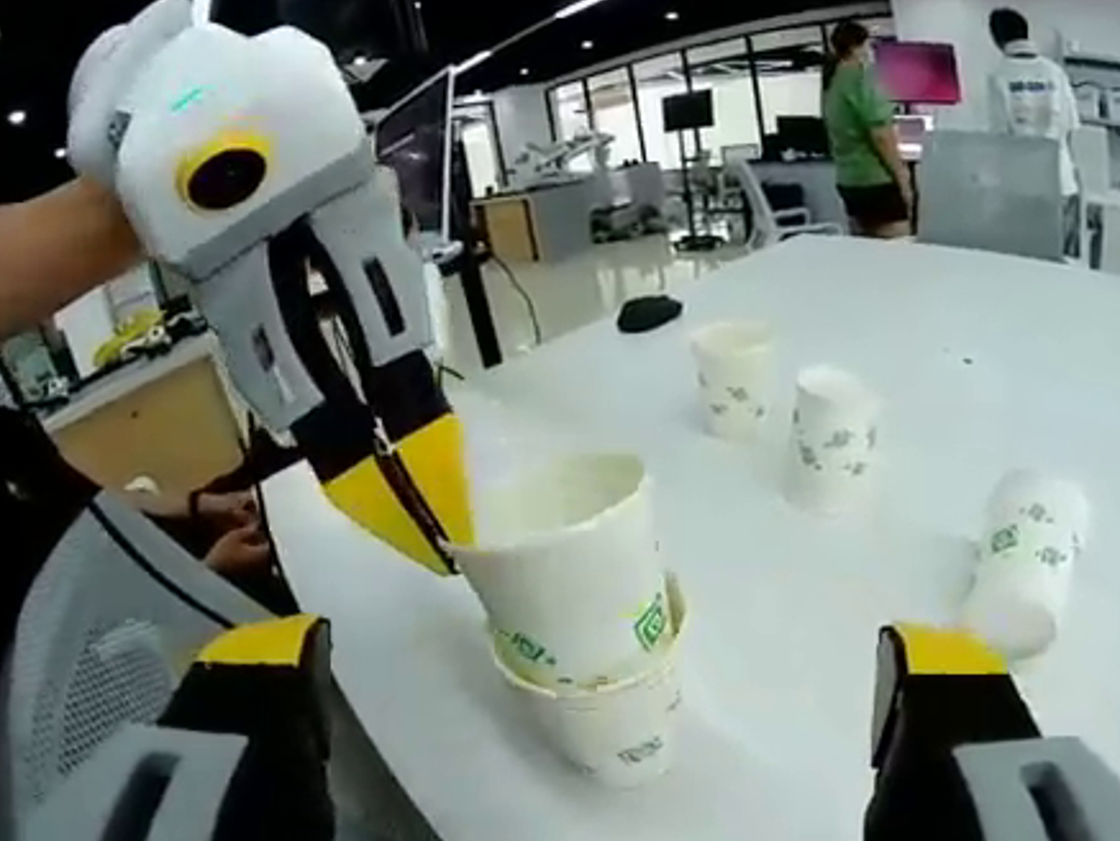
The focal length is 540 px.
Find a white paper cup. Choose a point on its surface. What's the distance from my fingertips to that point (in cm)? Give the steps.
Where the fingertips would meet: at (646, 593), depth ≈ 12.8 cm
White paper cup: at (731, 349), depth ≈ 42.4 cm
Forward = object depth − fingertip depth = 42.4 − 12.8 = 29.6 cm
Right of the fingertips ≈ 9.3 cm
Down from the fingertips ≈ -7.4 cm
Distance = √(forward² + right² + down²) = √(29.6² + 9.3² + (-7.4)²) = 31.9 cm
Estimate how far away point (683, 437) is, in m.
0.460
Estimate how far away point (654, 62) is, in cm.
529.2
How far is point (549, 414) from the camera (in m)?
0.546
